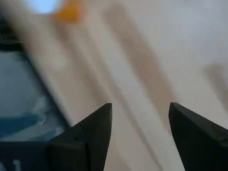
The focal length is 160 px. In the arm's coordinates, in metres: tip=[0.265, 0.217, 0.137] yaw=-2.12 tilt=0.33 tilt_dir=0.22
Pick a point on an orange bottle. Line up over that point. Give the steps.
Orange bottle: at (67, 10)
Going straight down, the gripper lands at: (155, 82)
Offset right in the picture ~ -0.129 m
Offset up in the picture ~ 0.106 m
Picture right, in the arm's axes = (cos(yaw), sin(yaw)) = (cos(-2.12), sin(-2.12)) = (-0.522, -0.853)
Picture up, in the arm's axes = (-sin(yaw), cos(yaw)) = (0.853, -0.522)
Move = offset right * picture right + offset up * picture up = -0.129 * (-0.522, -0.853) + 0.106 * (0.853, -0.522) = (0.158, 0.055) m
Target = tip + move = (0.265, 0.217) + (0.158, 0.055) = (0.423, 0.272) m
Length of the move = sqrt(0.158**2 + 0.055**2) = 0.167 m
Lined up already (within 0.02 m)? 0.167 >= 0.02, so no
